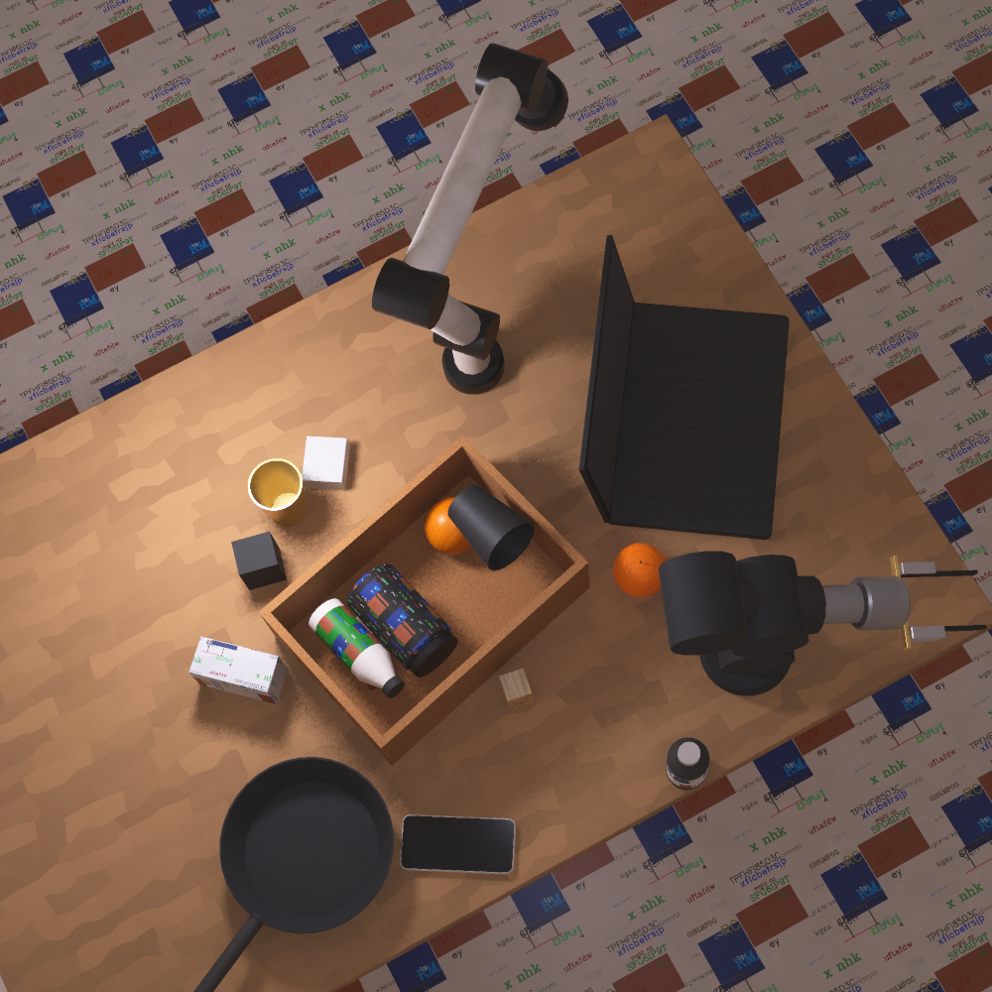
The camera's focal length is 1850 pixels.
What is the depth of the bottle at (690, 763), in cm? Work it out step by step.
Real size ~ 5.5 cm
Opposite edges: (666, 761), (708, 765)
Apparent size = sqrt((708 - 666)**2 + (765 - 761)**2) = 42 px
Distance from the camera = focal length * real size / apparent size = 1850 * 5.5 / 42 = 242.3 cm
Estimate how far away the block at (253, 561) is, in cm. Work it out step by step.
Real size ~ 6.2 cm
Opposite edges: (237, 566), (279, 555)
Apparent size = sqrt((279 - 237)**2 + (566 - 555)**2) = 43 px
Distance from the camera = focal length * real size / apparent size = 1850 * 6.2 / 43 = 266.7 cm
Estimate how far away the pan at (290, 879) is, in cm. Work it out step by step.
Real size ~ 21.4 cm
Opposite edges: (222, 868), (375, 894)
Apparent size = sqrt((375 - 222)**2 + (894 - 868)**2) = 155 px
Distance from the camera = focal length * real size / apparent size = 1850 * 21.4 / 155 = 255.4 cm
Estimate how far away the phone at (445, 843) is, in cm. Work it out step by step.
Real size ~ 15.7 cm
Opposite edges: (400, 841), (514, 846)
Apparent size = sqrt((514 - 400)**2 + (846 - 841)**2) = 114 px
Distance from the camera = focal length * real size / apparent size = 1850 * 15.7 / 114 = 254.8 cm
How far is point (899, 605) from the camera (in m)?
2.423
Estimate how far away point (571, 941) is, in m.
3.095
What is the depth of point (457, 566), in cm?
268.6
